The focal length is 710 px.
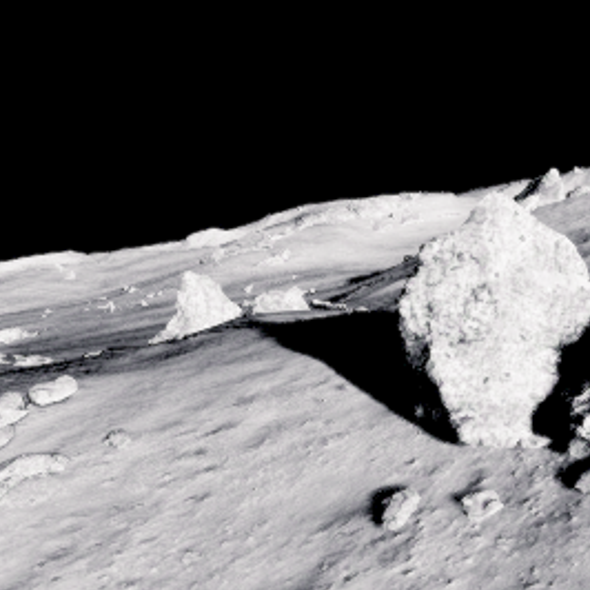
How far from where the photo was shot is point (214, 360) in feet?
53.9

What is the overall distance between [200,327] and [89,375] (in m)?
17.5

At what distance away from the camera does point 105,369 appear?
18130 mm

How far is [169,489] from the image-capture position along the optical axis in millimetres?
11082

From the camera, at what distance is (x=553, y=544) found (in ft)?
23.3

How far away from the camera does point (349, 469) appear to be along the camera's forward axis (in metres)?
10.0

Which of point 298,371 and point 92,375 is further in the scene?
point 92,375

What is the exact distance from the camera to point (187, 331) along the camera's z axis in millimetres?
32174

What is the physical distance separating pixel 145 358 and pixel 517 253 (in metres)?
11.0

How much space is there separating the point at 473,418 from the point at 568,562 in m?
2.92

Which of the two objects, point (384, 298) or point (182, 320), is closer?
point (182, 320)

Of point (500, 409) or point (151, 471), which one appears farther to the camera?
point (151, 471)

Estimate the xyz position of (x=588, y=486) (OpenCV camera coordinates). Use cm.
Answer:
(341, 225, 769)

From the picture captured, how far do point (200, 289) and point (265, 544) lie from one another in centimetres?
2677

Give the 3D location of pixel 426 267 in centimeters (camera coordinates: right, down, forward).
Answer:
(213, -40, 1109)

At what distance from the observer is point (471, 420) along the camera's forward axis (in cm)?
945

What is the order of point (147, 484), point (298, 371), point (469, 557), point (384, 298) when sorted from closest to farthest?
point (469, 557), point (147, 484), point (298, 371), point (384, 298)

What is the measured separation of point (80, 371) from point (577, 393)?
12.8 metres

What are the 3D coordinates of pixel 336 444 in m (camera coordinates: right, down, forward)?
(0.68, 2.34, 10.82)

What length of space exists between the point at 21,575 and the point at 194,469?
2.71 meters

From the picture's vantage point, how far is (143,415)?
14.1 meters

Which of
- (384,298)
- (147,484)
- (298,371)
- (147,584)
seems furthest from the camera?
(384,298)

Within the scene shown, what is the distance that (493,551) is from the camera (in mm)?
7421
